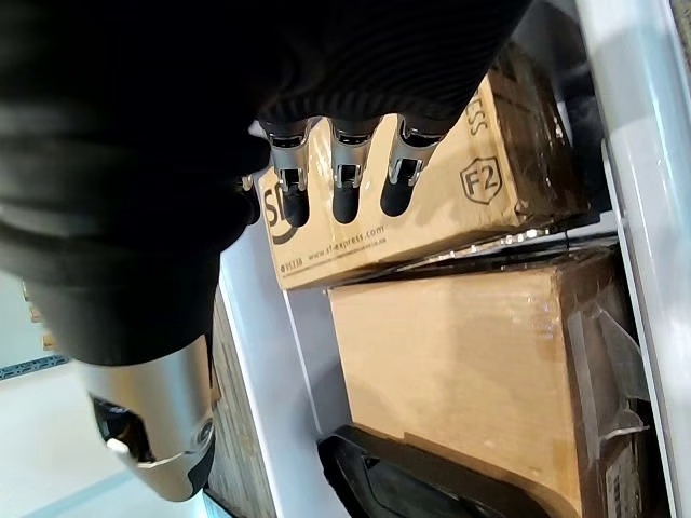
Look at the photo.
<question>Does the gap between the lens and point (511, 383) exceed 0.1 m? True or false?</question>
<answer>true</answer>
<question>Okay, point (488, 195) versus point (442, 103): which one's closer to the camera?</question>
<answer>point (442, 103)</answer>
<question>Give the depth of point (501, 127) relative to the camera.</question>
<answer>about 0.219 m</answer>
